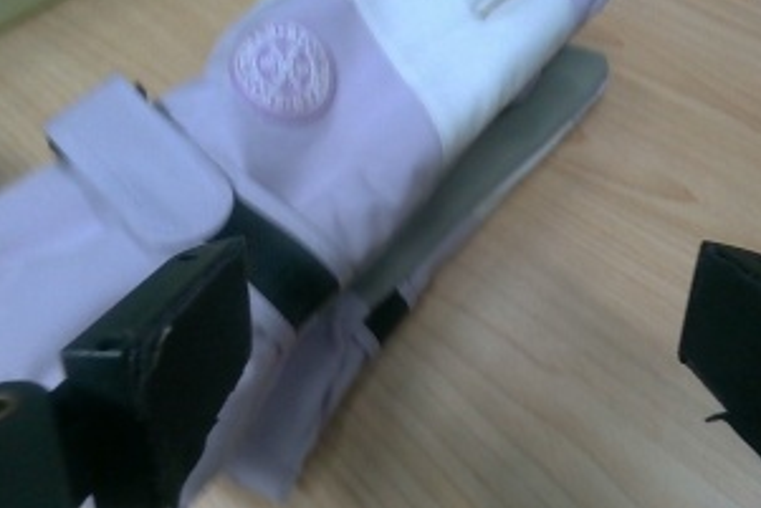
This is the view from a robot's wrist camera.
**Question:** Could you tell me the width of the round embossed badge at pixel 284,72?
**Answer:** I'd put it at 2.9 cm.

**Question:** I'd like the distance from the camera to the glove at pixel 294,150.
**Answer:** The glove at pixel 294,150 sits about 15.0 cm away.

**Question:** How far back from the lens is the round embossed badge at pixel 284,72?
**Answer:** I'd say 15.4 cm.

